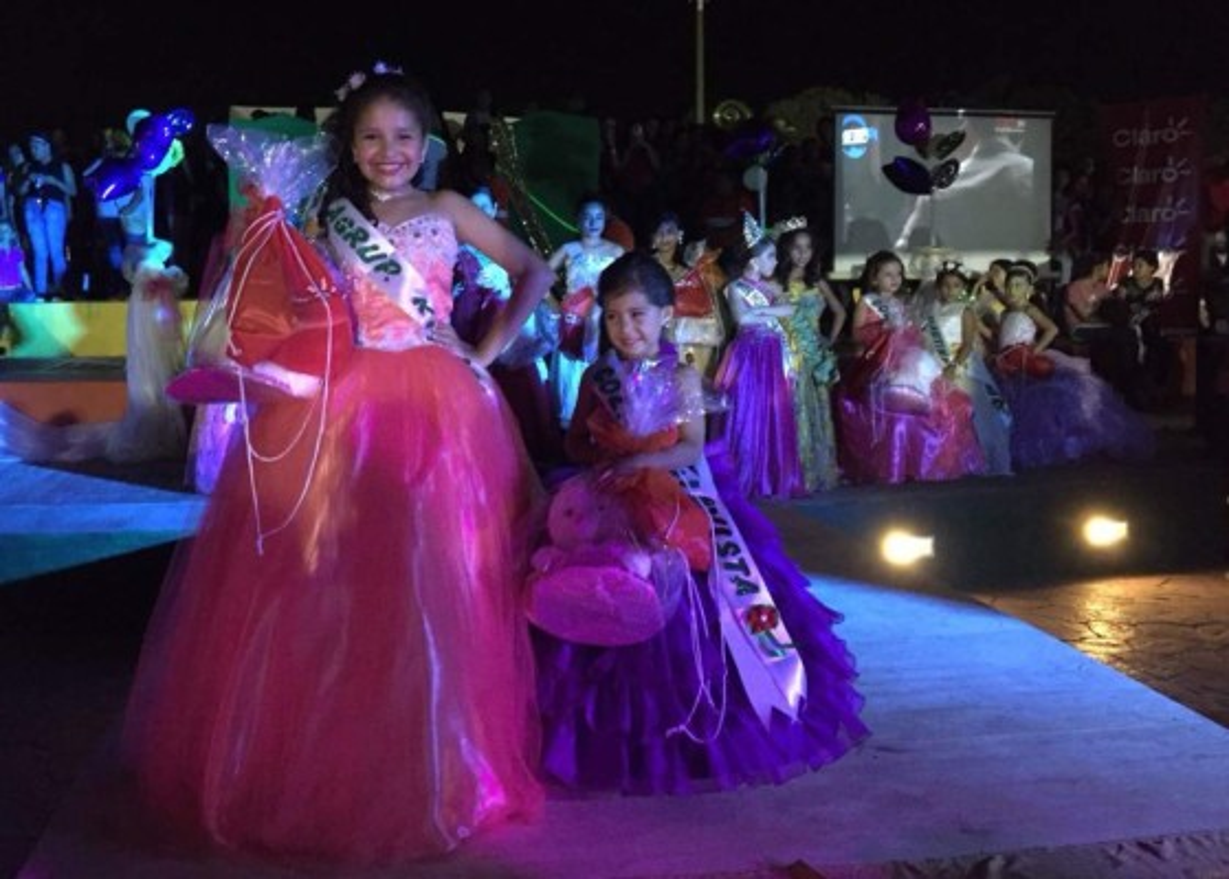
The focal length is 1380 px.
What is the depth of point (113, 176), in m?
8.688
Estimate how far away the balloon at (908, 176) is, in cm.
1028.1
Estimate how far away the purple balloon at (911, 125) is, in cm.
1071.9
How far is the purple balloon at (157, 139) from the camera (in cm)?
895.3
